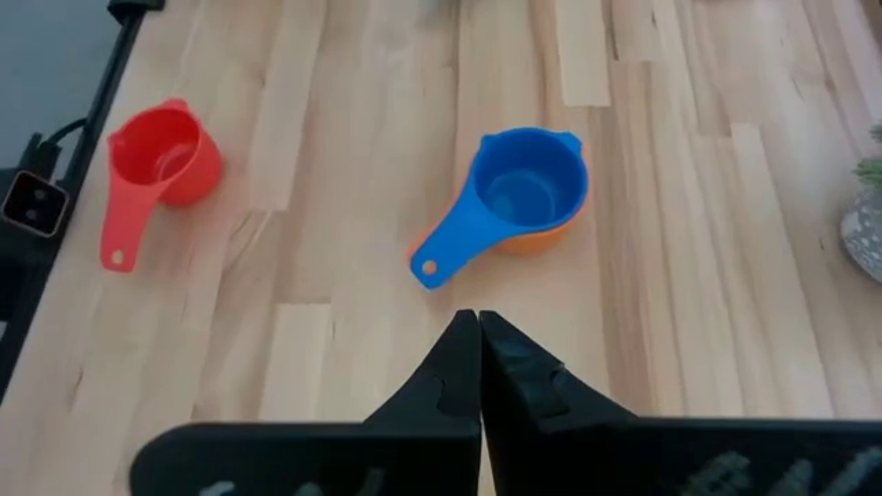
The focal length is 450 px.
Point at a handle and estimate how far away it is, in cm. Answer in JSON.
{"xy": [132, 199], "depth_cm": 33.7}
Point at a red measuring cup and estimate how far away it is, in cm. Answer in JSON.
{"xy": [167, 163], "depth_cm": 39.2}
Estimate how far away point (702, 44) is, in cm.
40.8
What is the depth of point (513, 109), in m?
0.396
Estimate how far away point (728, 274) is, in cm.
33.0
